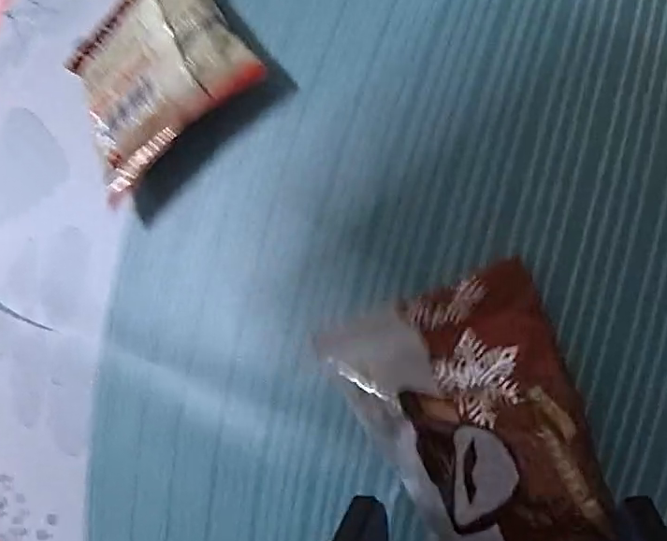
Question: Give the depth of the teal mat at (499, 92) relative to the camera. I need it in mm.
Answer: 141 mm.

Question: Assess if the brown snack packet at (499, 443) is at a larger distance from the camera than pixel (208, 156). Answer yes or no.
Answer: No.

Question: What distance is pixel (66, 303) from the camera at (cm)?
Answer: 21 cm.

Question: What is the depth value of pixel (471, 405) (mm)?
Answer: 118 mm.

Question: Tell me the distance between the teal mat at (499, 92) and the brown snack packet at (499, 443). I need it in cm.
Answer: 9 cm.

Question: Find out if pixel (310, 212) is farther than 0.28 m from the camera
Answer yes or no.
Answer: No.

